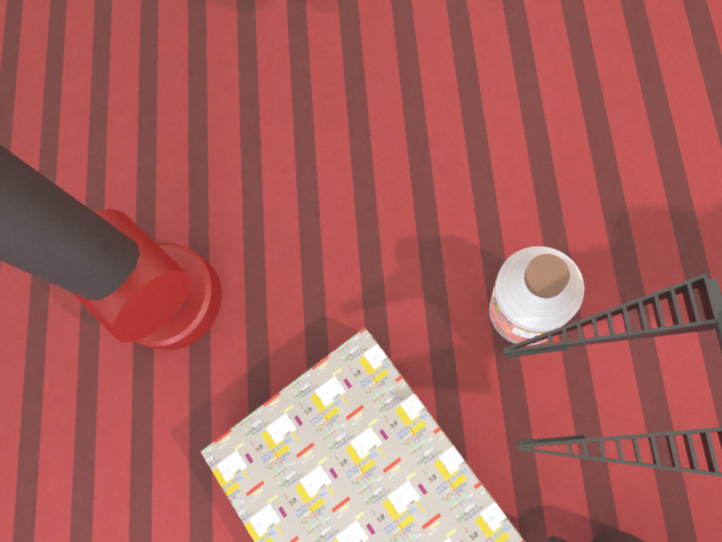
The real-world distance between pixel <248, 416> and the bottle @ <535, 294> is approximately 25.6 centimeters.
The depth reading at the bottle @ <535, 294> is 43.1 centimeters.
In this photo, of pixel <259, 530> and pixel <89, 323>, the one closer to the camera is pixel <259, 530>.
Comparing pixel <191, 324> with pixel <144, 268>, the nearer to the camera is pixel <144, 268>.
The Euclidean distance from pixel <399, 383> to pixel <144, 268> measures 22.4 centimeters.
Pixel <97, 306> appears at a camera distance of 47.2 centimeters.
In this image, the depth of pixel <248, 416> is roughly 50.6 centimeters.
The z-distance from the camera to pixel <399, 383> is 49.5 centimeters.
